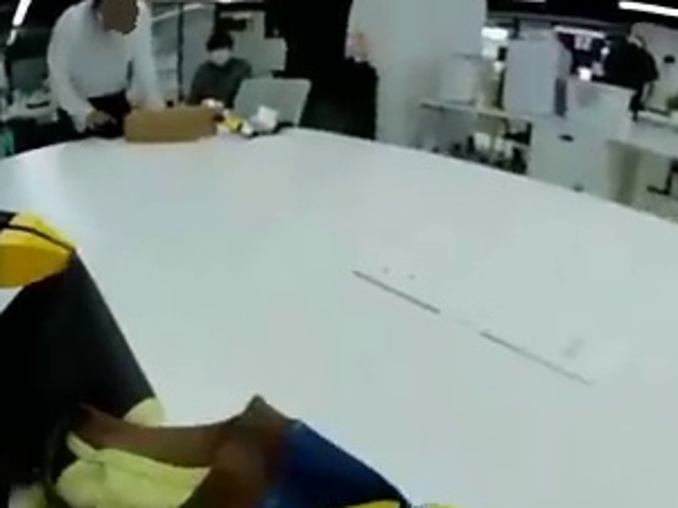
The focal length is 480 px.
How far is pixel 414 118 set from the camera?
275.6 cm

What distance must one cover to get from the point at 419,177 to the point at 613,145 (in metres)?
1.605

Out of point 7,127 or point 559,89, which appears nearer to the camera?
point 559,89

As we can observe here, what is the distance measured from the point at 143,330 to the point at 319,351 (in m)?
0.178

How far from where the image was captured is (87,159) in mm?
1236

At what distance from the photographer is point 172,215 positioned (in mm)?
747

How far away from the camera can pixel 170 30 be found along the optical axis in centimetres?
443.2

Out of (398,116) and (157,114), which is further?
(398,116)

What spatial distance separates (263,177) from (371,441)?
2.382ft

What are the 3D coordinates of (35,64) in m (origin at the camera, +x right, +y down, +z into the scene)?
(-3.235, -1.998, 4.011)

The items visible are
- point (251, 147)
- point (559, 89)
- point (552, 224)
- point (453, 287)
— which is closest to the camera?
point (453, 287)

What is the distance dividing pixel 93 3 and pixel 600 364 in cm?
183.8

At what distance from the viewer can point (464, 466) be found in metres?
0.287

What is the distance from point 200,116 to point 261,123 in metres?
0.201

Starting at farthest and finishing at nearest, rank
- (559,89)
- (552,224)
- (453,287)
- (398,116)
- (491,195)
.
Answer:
(398,116) → (559,89) → (491,195) → (552,224) → (453,287)

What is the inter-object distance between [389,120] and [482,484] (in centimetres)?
260.9

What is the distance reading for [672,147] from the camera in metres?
1.882

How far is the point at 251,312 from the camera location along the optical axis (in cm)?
47.3

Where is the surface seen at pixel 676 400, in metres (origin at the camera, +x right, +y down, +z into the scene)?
(0.289, 0.126, 0.325)

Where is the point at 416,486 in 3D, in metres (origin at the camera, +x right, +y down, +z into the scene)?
(0.046, 0.146, 0.272)

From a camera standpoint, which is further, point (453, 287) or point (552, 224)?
point (552, 224)

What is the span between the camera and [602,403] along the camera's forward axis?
13.16 inches

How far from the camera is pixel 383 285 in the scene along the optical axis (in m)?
0.526
